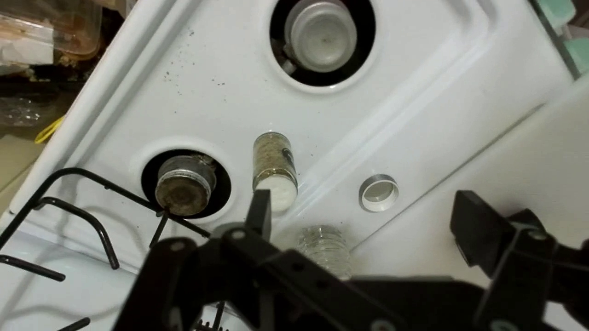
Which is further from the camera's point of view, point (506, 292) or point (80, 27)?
point (80, 27)

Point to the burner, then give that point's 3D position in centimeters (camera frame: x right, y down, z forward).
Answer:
(184, 192), at (-12.7, 2.9, 38.3)

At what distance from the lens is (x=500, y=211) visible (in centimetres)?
41.6

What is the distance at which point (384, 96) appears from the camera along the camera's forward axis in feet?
1.172

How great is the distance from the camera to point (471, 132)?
36.6 centimetres

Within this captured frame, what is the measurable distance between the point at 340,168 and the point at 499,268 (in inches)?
11.69

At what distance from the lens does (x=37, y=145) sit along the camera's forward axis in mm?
584

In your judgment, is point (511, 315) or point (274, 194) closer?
point (511, 315)

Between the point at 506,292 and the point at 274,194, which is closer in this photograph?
the point at 506,292

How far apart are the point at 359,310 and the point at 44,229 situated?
44.2cm

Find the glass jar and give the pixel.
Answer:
(272,154)

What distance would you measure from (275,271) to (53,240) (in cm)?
41.9

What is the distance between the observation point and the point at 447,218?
1.379ft

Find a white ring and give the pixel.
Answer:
(379, 192)

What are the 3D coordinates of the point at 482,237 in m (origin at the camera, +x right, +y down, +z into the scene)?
(0.074, 0.028, 0.133)

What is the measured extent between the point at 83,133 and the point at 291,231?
25.0 cm

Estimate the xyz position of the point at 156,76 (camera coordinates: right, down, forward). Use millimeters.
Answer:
(-136, -88, 328)

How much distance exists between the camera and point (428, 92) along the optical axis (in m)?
0.345

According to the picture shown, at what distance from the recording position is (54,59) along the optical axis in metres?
0.467

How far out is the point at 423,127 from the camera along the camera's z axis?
359mm
